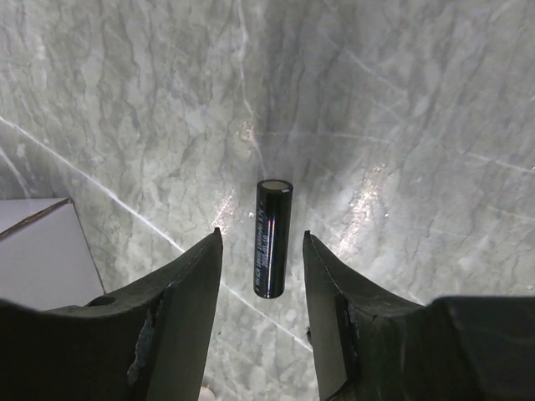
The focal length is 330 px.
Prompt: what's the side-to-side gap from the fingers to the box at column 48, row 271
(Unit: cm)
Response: left by 11.8 centimeters

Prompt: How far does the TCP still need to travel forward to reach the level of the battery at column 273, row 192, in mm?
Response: 22 millimeters

